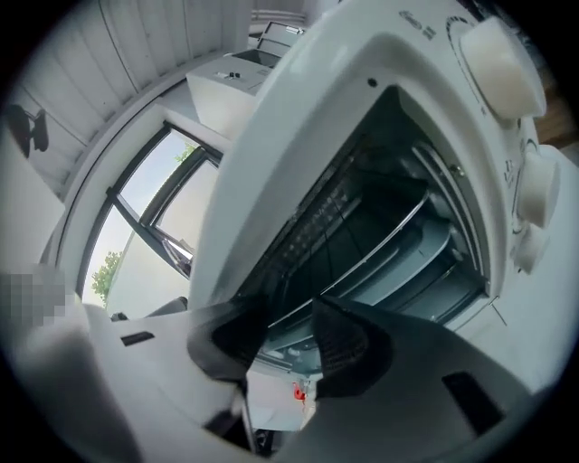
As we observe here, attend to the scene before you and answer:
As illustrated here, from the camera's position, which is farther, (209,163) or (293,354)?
(209,163)

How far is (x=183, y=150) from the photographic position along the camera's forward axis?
1.105 m

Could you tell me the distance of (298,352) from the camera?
0.740 feet

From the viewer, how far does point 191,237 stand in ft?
3.496

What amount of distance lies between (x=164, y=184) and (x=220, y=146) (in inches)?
23.28

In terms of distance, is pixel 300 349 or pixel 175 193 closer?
pixel 300 349

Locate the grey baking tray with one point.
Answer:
(424,258)

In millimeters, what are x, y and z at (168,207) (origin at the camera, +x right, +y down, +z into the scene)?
(-1045, -185, 959)

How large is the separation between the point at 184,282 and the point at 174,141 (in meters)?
1.428

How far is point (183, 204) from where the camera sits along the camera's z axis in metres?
1.023

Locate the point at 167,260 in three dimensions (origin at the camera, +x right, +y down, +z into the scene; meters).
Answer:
(-0.914, 0.244, 0.821)

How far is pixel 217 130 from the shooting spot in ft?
2.497

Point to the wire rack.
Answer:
[372,248]

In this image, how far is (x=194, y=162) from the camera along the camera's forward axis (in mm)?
1005

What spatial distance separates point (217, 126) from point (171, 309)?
1031mm

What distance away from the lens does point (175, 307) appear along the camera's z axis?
0.414 ft

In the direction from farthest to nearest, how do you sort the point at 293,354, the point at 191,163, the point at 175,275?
the point at 191,163
the point at 175,275
the point at 293,354

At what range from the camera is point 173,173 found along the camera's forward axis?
938mm

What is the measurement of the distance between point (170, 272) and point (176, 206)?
56.3 cm
